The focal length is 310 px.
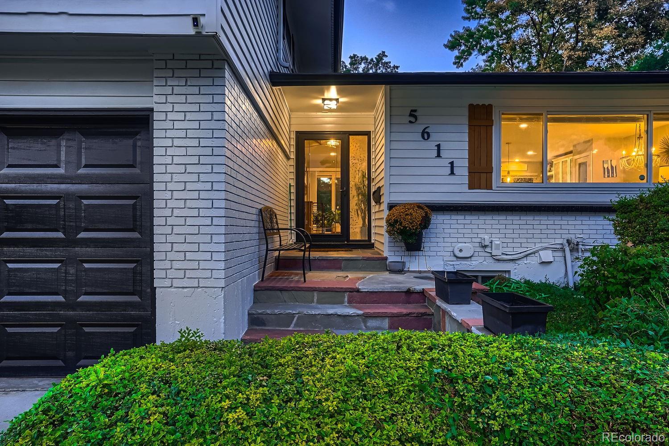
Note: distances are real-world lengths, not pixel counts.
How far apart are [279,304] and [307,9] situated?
5.49m

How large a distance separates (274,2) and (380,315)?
4698 millimetres

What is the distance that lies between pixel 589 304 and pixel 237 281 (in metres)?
2.76

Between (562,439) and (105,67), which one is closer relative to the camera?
(562,439)

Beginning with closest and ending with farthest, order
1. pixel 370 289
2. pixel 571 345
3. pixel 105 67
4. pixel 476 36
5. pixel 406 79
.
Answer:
pixel 571 345 → pixel 105 67 → pixel 370 289 → pixel 406 79 → pixel 476 36

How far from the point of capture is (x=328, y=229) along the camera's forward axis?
6.08 m

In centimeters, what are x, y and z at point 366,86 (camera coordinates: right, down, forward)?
(49, -205, 468)

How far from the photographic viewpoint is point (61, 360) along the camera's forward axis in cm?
258

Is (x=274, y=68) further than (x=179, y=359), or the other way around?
(x=274, y=68)

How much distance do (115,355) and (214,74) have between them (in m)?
2.11

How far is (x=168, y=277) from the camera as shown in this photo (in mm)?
2506

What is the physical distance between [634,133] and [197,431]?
6607 millimetres

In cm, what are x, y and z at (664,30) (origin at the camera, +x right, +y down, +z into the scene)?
(1080, -628, 1019)

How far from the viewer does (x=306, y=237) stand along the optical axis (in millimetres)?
5852

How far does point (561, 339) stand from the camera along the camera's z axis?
165 centimetres

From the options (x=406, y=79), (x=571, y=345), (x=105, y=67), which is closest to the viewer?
(x=571, y=345)

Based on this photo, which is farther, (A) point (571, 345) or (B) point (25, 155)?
(B) point (25, 155)

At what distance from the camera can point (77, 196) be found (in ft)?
8.47

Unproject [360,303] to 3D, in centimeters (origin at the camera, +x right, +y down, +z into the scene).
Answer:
(28, 86, 335)

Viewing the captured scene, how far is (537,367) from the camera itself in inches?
50.5

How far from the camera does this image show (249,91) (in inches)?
124

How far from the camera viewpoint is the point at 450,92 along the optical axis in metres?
4.71

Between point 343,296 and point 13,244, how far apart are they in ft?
9.54
